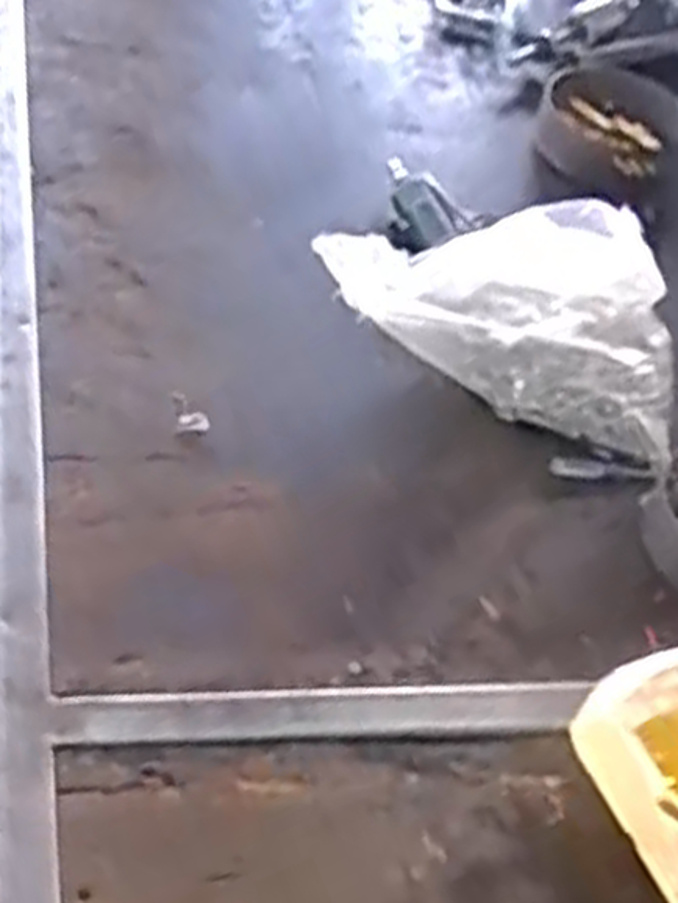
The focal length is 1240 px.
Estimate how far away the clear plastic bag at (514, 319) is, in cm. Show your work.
Edges: (333, 281), (666, 283)
Real size: about 25.2 cm
Size in pixels = sqrt((666 - 333)^2 + (283 - 281)^2) = 333 px
Depth = focal length * real size / size in pixels = 1240 * 25.2 / 333 = 93.8 cm
